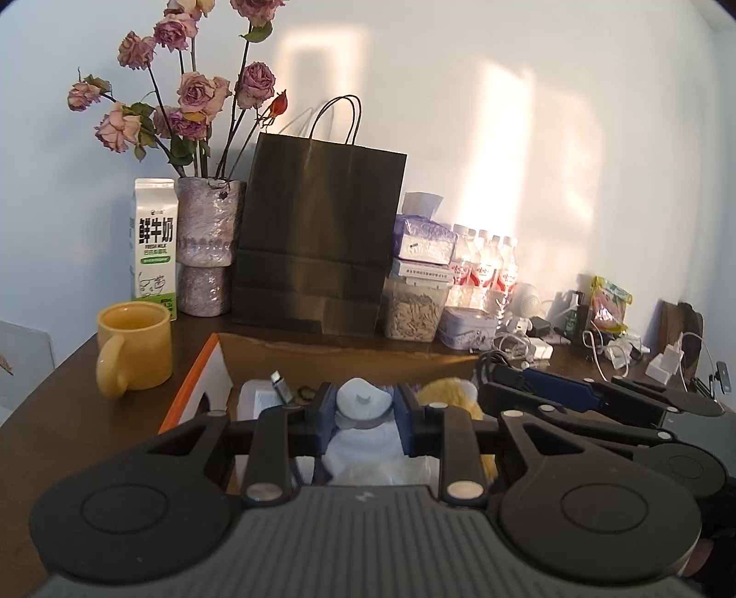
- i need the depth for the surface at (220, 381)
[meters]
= 0.338
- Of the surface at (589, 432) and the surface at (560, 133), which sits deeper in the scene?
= surface at (560, 133)
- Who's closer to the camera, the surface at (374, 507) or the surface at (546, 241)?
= surface at (374, 507)
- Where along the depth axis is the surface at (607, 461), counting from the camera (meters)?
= 0.059
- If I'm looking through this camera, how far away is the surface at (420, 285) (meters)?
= 0.587
